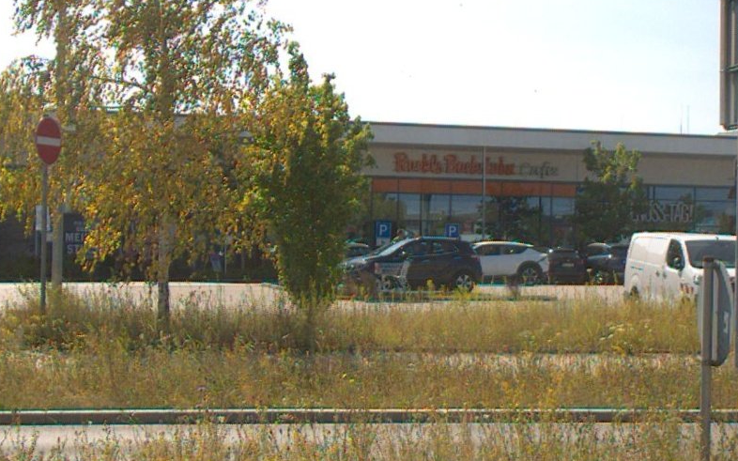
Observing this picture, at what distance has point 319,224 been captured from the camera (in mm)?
26952

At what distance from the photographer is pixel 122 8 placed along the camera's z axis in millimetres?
21173

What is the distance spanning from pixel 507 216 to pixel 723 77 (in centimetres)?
6133

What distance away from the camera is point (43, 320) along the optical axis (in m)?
18.7

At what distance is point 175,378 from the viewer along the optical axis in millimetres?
14462

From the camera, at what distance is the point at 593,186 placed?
66.4 m

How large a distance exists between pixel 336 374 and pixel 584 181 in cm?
5277

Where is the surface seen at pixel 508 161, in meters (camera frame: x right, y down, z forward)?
(6.58, -3.09, 71.63)

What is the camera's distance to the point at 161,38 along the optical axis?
21705mm

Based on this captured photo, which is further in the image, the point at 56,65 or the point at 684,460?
the point at 56,65

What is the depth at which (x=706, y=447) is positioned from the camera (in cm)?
871

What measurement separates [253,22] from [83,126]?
277cm

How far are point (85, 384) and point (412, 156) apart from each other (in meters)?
57.0

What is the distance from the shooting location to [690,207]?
2921 inches

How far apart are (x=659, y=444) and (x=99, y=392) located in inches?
247

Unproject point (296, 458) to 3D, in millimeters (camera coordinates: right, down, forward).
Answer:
(-358, 1078, 7510)

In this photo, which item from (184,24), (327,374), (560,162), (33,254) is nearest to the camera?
(327,374)

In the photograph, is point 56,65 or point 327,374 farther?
point 56,65

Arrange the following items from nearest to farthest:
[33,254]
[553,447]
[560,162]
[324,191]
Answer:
1. [553,447]
2. [324,191]
3. [33,254]
4. [560,162]

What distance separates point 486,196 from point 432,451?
5914cm

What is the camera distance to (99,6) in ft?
73.0

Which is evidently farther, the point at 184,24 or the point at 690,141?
the point at 690,141

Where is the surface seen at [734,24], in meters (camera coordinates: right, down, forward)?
(3.98, -2.13, 16.45)
